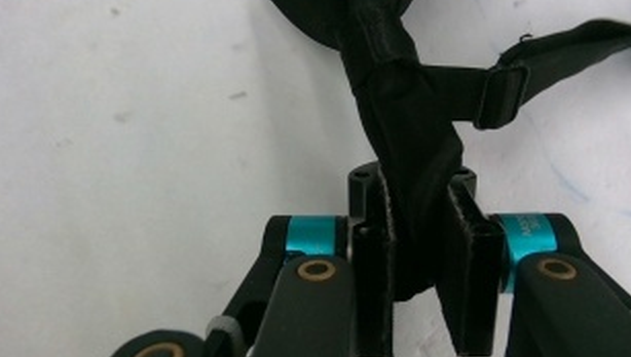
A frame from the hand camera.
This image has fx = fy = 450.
the spot at (588,46) / the fabric at (410,171) distance (centimeters): 6
the spot at (286,154) vs the spot at (457,154) nearer: spot at (457,154)
nearer of the spot at (494,257) and the spot at (588,46): spot at (494,257)
